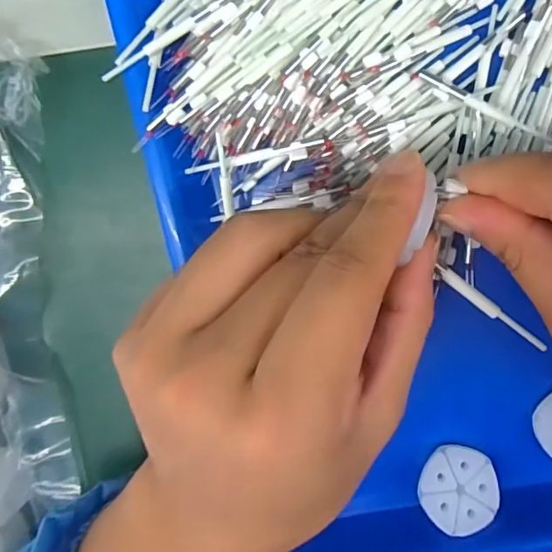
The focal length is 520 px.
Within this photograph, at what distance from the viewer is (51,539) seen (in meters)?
0.25

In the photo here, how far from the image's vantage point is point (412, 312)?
0.17 m

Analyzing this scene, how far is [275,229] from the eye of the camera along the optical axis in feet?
0.55

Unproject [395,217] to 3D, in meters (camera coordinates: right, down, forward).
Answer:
(0.036, -0.018, 0.153)

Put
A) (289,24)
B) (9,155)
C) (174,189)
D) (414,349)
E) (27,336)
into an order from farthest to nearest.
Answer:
1. (27,336)
2. (9,155)
3. (174,189)
4. (289,24)
5. (414,349)

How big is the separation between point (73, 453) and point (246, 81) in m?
0.22

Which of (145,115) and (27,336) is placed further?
(27,336)

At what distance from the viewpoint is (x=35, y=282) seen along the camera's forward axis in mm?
287

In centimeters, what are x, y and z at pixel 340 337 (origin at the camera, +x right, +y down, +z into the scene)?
(1.8, 1.6, 14.0)

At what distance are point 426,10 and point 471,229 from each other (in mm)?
110

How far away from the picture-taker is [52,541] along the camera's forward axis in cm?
24.8

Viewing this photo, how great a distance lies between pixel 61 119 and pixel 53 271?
0.08 m

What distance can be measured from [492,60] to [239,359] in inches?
6.89

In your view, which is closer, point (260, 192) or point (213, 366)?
point (213, 366)

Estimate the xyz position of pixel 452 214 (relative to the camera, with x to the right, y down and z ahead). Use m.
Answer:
(0.060, -0.021, 0.169)

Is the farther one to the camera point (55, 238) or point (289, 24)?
point (55, 238)

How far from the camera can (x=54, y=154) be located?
10.81 inches

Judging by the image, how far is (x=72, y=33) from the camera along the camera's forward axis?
271 millimetres

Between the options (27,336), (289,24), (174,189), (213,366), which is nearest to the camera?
(213,366)

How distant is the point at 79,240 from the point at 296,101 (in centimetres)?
14.0

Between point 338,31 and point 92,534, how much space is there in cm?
23.5

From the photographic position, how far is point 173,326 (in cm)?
16.0

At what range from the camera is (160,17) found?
222 mm
